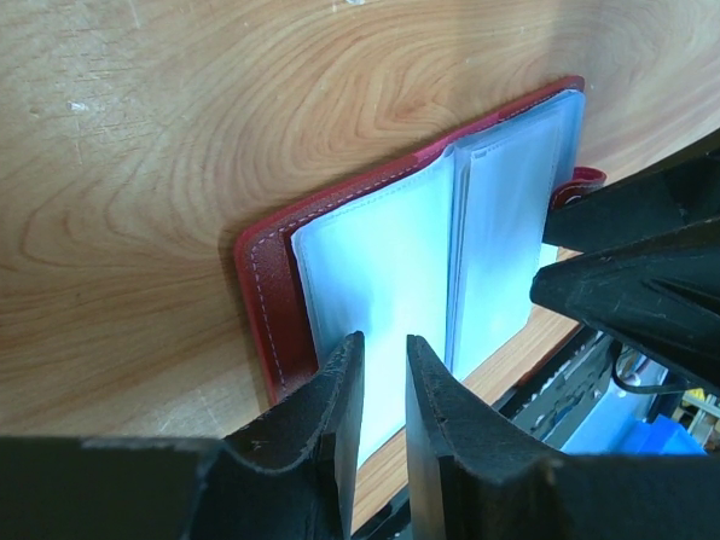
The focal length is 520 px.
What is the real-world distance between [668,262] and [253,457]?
0.440 feet

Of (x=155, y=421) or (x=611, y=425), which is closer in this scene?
(x=155, y=421)

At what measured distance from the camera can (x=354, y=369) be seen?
0.382 feet

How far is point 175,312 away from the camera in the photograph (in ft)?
0.370

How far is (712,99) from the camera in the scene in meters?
0.371

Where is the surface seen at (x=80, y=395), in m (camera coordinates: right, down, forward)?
(-0.055, 0.025, 0.104)

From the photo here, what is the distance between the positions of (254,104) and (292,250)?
0.110ft

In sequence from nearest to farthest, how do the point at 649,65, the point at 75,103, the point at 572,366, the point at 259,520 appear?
1. the point at 259,520
2. the point at 75,103
3. the point at 649,65
4. the point at 572,366

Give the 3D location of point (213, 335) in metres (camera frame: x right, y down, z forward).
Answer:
(-0.034, 0.015, 0.122)

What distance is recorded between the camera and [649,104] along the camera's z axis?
0.907ft

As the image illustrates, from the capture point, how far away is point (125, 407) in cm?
11.2

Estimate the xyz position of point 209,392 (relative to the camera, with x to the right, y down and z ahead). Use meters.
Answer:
(-0.036, 0.030, 0.128)

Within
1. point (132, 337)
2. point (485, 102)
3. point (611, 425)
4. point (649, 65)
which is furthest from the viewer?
point (611, 425)

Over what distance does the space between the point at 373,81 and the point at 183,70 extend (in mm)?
49

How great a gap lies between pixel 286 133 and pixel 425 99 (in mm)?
47

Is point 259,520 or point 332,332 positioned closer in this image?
point 259,520

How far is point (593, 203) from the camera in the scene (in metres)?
0.193

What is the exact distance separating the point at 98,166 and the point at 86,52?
0.018 meters

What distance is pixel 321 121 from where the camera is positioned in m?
0.121

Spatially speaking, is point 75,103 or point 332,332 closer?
point 75,103

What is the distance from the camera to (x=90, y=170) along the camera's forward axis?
3.54 inches

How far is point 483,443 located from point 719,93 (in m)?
0.430

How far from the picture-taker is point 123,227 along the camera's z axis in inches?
3.85
